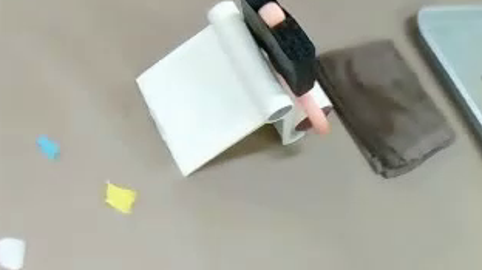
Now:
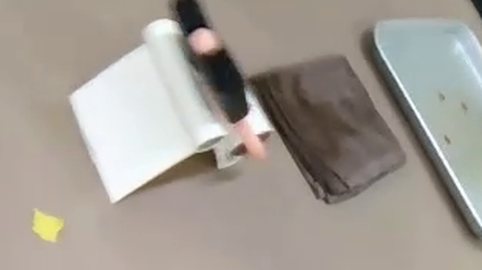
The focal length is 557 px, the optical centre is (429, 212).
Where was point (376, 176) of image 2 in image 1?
[429, 152]
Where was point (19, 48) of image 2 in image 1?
[83, 35]
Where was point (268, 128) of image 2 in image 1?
[329, 104]
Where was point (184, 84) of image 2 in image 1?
[251, 60]
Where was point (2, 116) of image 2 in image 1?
[70, 97]
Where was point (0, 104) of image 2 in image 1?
[68, 86]
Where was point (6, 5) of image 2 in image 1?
out of view
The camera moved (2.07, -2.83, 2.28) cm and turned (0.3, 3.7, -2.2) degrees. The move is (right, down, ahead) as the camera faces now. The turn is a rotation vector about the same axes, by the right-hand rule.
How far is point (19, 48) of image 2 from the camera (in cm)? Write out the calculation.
Same point in image 1: (83, 35)
Lens distortion: too large to triangulate
Depth ≈ 37.2 cm
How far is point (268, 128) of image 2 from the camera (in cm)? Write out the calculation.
Same point in image 1: (329, 104)
Lens distortion: too large to triangulate
Depth ≈ 48.8 cm
